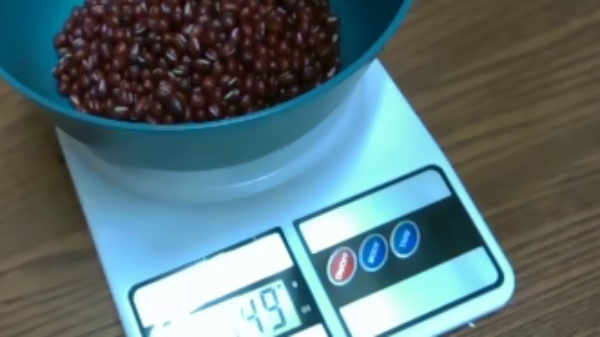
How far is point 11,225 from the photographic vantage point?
0.256m

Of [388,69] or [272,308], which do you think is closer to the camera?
[272,308]

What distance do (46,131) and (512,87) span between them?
0.762 feet

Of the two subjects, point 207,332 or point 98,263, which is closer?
point 207,332

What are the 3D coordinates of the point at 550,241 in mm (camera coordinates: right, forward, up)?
(105, 273, -32)

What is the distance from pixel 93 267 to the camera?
0.819 ft

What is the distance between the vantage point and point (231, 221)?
243 millimetres

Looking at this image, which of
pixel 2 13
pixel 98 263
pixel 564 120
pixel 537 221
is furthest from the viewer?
pixel 564 120

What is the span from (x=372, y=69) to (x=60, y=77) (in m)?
0.141

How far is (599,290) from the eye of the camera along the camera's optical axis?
0.264 metres

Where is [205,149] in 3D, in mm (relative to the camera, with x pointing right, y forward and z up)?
(-31, 190, 6)

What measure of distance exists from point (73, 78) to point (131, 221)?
6.6 cm

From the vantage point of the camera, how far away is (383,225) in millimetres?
249

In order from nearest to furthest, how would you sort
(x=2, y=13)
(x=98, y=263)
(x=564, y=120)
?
(x=2, y=13) → (x=98, y=263) → (x=564, y=120)

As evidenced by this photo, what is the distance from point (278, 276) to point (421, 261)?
0.058 metres

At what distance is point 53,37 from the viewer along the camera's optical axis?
0.249 metres

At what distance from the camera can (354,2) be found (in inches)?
10.11

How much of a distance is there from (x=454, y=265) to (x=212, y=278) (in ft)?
0.315

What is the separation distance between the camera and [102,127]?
0.172m

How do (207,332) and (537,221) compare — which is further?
(537,221)

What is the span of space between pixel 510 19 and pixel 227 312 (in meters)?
0.218

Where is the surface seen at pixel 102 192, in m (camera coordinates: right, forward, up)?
(-0.085, 0.244, -0.011)

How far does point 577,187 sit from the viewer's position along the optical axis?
286 mm
